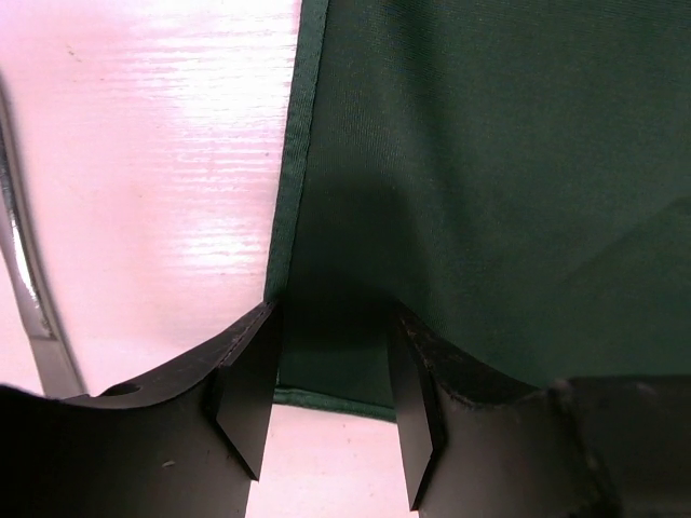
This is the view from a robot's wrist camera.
Is the point at (144, 213) further away from the camera than the point at (365, 472)?
[A] Yes [B] No
=> [B] No
camera to the point at (65, 22) distance pls
[A] 56.3cm [B] 12.0cm [C] 26.0cm
=> [B] 12.0cm
Estimate the distance from the camera to the point at (633, 298).
[A] 8.0cm [B] 14.2cm
=> [B] 14.2cm
The point at (222, 176): more than 20cm from the lens or not?
[A] Yes [B] No
=> [B] No
Depth reading at the point at (674, 185)?
[A] 12.7cm [B] 7.4cm
=> [A] 12.7cm
Find the distance between the point at (313, 178) and the camera.
[A] 45.7cm [B] 24.8cm [C] 13.4cm [D] 7.3cm
=> [C] 13.4cm
